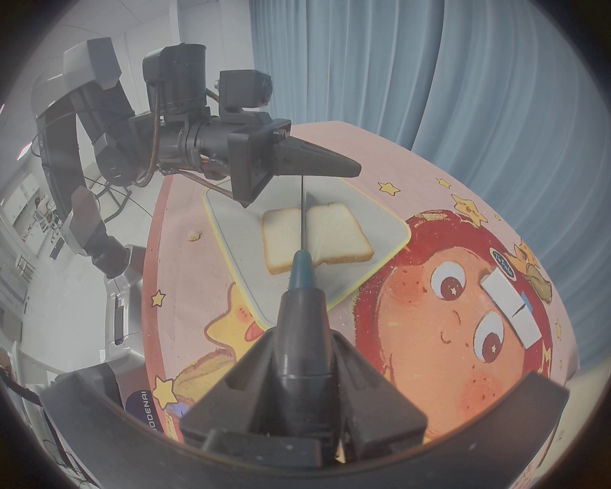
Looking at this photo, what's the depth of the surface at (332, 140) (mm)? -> 366 millimetres
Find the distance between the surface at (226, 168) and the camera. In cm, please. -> 12.2 centimetres
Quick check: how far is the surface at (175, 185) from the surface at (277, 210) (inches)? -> 10.0 inches
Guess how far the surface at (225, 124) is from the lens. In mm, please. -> 107 millimetres
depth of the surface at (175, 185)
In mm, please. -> 266 millimetres
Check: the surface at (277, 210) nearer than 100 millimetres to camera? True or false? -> false
